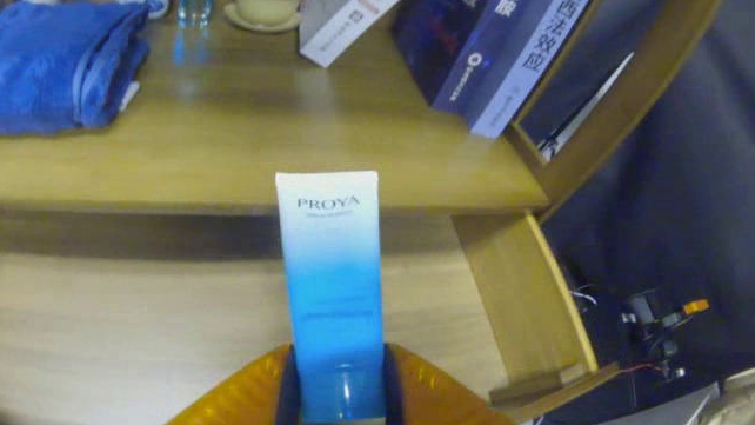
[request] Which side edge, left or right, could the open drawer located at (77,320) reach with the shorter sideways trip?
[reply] Left
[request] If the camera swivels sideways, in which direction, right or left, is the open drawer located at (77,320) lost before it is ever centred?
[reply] Right
